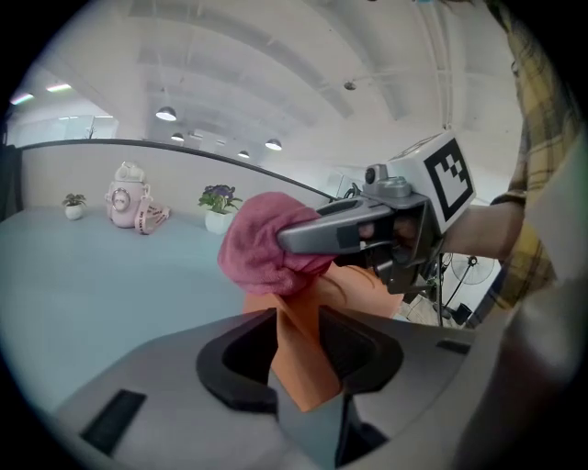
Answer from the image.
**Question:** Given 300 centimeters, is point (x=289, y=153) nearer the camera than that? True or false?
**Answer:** False

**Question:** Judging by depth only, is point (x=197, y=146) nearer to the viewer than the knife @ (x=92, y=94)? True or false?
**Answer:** No knife in view

